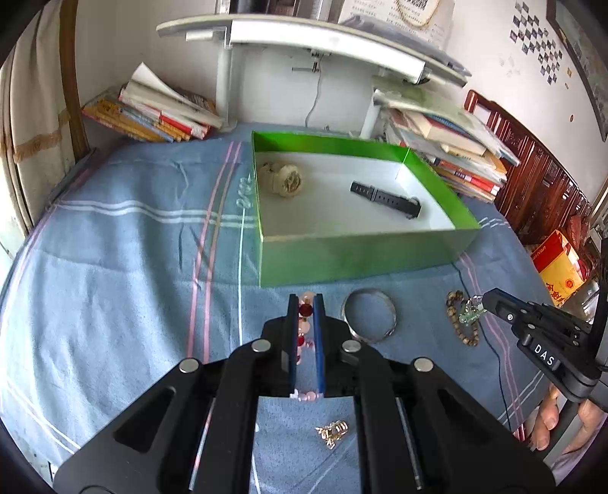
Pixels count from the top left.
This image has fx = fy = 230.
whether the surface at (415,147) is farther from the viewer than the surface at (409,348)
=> yes
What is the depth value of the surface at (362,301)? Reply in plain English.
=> The surface at (362,301) is at a depth of 0.233 meters.
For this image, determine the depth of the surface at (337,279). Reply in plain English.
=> The surface at (337,279) appears at a camera distance of 0.241 meters.
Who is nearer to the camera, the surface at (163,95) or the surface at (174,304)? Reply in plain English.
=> Checking the surface at (163,95) against the surface at (174,304), the one with less depth is the surface at (174,304).
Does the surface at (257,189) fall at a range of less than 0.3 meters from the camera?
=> yes
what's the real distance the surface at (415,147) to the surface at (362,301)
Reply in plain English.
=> Measured in 3D, the distance from the surface at (415,147) to the surface at (362,301) is 0.297 meters.
